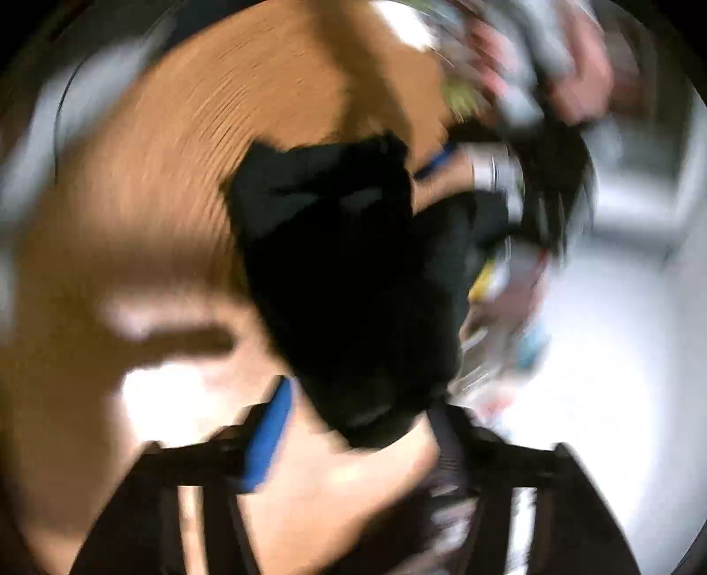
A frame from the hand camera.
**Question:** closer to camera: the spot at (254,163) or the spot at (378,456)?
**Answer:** The spot at (254,163) is nearer the lens.

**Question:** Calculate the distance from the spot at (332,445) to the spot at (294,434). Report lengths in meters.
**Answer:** Best guess: 0.067 m.

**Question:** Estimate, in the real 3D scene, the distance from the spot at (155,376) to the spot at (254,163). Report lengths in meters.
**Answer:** About 0.143 m, straight-line.

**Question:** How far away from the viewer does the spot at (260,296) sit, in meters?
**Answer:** Its depth is about 0.173 m.

